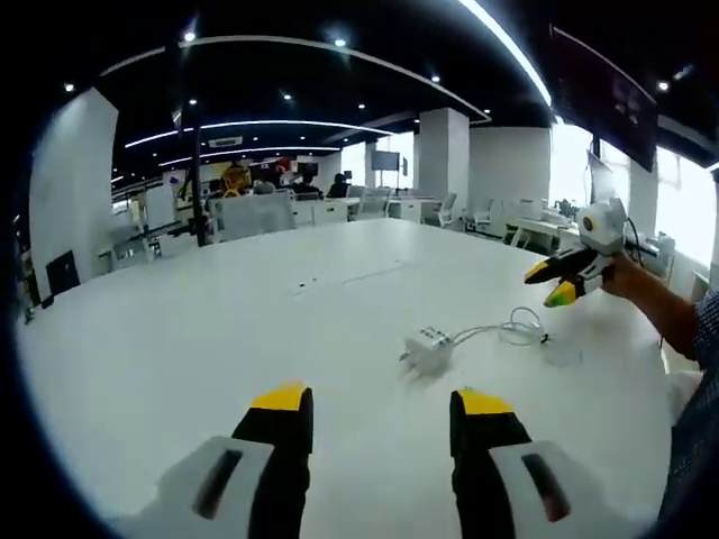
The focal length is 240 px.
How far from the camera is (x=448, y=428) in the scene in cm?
15.9

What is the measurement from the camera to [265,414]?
7.7 centimetres

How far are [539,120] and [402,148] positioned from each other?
129.21 inches

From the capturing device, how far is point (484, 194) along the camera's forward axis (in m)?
4.369

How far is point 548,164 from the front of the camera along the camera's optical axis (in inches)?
122.86

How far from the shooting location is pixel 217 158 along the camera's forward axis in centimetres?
464.3

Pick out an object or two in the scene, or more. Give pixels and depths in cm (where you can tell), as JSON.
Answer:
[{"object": "white table", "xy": [169, 338]}, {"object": "charger adapter", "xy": [428, 349], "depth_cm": 21.1}, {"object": "Type-C cable", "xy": [511, 330]}]

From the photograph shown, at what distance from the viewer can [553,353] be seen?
0.229 meters

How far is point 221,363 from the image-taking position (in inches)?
8.56

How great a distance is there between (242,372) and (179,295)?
0.311 metres

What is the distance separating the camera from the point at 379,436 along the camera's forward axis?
156mm

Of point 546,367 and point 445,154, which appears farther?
point 445,154

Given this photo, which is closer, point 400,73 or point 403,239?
point 403,239

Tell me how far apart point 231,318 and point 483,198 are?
508.4 cm

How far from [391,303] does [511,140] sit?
4974mm

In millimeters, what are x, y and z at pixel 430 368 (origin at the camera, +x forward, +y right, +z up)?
(223, 56, -94)

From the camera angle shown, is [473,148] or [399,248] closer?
[399,248]

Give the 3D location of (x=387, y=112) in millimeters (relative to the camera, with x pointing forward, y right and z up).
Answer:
(4158, 246, 3473)
